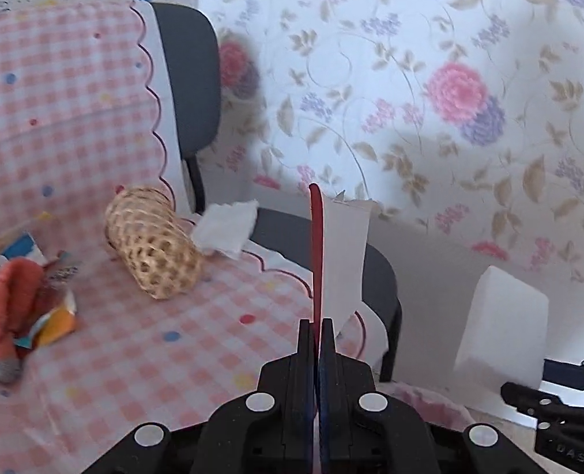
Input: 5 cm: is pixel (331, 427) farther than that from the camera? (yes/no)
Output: Yes.
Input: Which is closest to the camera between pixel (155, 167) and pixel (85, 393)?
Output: Pixel (85, 393).
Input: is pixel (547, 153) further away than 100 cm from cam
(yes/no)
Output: No.
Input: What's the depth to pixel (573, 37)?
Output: 37.0 cm.
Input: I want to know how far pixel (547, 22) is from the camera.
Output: 38.6 cm.
